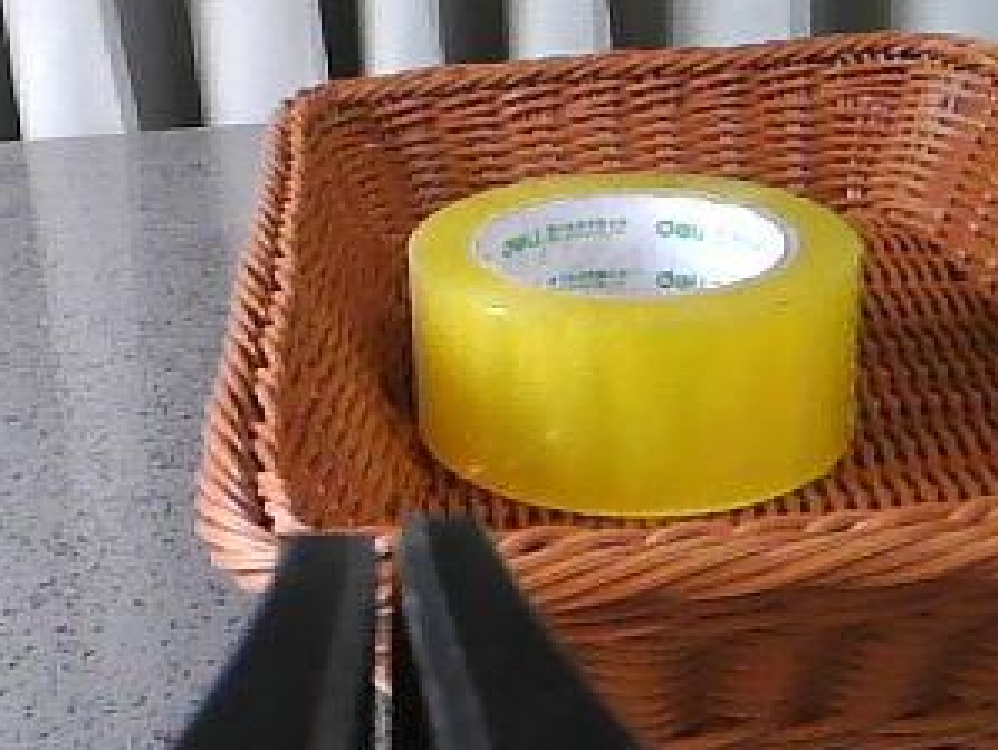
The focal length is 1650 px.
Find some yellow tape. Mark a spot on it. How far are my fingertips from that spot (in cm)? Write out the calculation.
Where the fingertips would meet: pixel (407, 697), depth ≈ 11.6 cm
Yellow tape: pixel (631, 336), depth ≈ 35.3 cm
Forward = object depth − fingertip depth = 35.3 − 11.6 = 23.7 cm
Right of the fingertips ≈ 4.7 cm
Down from the fingertips ≈ -1.0 cm
Total distance = √(forward² + right² + down²) = √(23.7² + 4.7² + (-1.0)²) = 24.2 cm
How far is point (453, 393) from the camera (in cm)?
39.0
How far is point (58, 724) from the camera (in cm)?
34.4
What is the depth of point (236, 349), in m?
0.343
